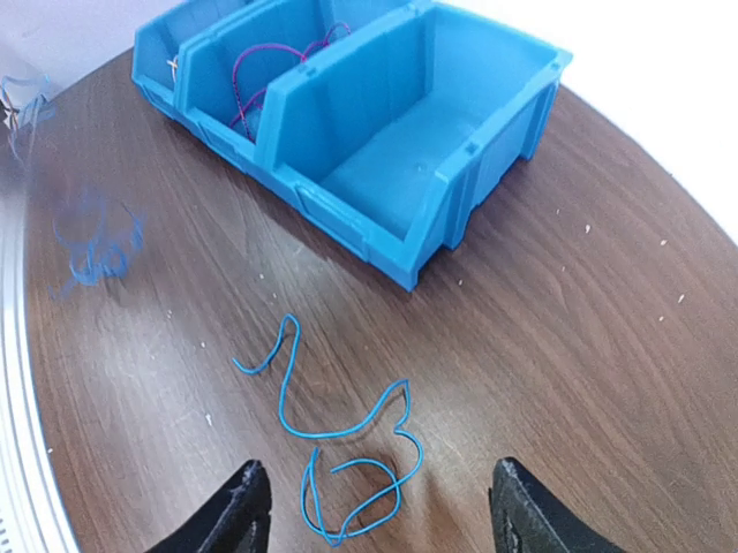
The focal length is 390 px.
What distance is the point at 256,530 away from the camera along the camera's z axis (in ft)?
0.265

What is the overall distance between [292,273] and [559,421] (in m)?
0.239

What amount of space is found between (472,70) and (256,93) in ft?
0.794

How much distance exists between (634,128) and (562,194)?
180mm

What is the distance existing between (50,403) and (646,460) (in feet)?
1.706

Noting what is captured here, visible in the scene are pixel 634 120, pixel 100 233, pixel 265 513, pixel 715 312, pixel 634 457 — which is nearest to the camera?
pixel 265 513

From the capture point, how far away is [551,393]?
0.849ft

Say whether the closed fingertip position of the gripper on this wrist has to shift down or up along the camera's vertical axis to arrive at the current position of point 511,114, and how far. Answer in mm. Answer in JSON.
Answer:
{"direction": "up", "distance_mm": 161}

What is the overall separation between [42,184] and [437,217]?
0.558 m

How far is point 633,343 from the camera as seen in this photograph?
0.269 metres

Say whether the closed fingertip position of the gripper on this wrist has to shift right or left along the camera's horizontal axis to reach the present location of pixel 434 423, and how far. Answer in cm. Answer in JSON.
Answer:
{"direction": "right", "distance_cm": 4.0}

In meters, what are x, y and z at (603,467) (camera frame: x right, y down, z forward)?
(0.167, 0.141, 0.228)

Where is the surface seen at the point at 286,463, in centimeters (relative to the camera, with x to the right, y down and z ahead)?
(-6.2, 13.3, 24.8)

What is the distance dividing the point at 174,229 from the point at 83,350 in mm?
151

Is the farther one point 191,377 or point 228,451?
point 191,377

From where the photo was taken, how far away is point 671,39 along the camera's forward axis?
0.917 feet

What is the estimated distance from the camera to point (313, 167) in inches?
13.17

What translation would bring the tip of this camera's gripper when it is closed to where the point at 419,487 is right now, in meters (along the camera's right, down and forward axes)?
(0.028, 0.090, 0.144)

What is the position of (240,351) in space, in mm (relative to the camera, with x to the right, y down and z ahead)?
(-104, 61, 289)

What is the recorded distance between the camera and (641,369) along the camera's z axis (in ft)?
0.848

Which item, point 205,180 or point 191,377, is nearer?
point 191,377

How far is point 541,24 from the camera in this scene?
0.423 m

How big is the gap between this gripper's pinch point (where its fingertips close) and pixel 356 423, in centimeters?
17.6

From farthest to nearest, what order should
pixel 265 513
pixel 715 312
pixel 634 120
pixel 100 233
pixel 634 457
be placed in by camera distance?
1. pixel 634 120
2. pixel 100 233
3. pixel 715 312
4. pixel 634 457
5. pixel 265 513

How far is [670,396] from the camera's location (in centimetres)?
24.4

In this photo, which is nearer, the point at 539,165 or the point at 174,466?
the point at 174,466

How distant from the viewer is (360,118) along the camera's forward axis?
343 mm
